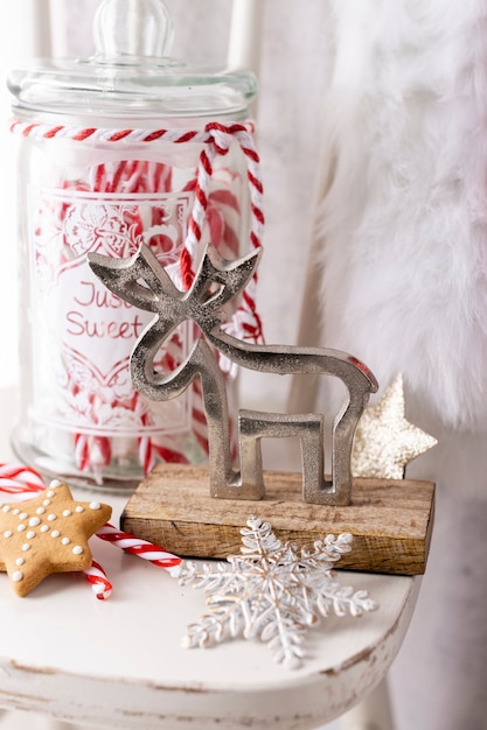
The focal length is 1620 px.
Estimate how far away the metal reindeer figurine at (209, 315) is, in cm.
76.3
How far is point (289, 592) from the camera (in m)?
0.715
